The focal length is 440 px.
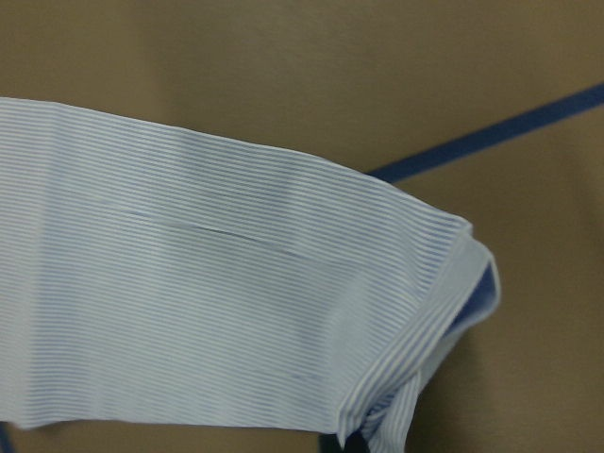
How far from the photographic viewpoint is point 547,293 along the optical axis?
0.23 m

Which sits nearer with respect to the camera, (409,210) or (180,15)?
(409,210)

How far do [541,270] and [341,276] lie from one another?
105mm

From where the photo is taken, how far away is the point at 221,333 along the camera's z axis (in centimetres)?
24.4

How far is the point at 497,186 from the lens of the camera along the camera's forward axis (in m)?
0.23

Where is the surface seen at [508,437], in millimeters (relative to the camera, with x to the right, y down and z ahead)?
(110, 114, 233)

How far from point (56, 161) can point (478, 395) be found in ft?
0.91

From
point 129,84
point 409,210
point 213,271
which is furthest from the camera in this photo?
point 129,84

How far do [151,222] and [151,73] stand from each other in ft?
0.30

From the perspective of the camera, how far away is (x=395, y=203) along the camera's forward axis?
22.7 centimetres

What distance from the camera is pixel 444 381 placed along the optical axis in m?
0.24

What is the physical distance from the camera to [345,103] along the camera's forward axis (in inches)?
9.74

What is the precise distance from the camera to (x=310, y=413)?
236 mm

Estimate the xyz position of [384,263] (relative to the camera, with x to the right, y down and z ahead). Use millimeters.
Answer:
(43, 20, 229)

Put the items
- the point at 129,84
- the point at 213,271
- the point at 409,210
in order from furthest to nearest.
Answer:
the point at 129,84 → the point at 213,271 → the point at 409,210

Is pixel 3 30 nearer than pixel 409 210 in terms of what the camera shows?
No

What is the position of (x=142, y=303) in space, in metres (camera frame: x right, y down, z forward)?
(-0.094, 0.046, 0.254)

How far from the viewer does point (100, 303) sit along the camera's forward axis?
258 millimetres

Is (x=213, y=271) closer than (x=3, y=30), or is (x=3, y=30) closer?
(x=213, y=271)

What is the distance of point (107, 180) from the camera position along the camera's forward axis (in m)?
0.26

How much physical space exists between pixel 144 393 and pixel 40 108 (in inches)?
7.15

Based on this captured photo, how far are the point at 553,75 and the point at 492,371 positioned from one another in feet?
0.53

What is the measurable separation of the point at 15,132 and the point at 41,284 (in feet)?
0.31
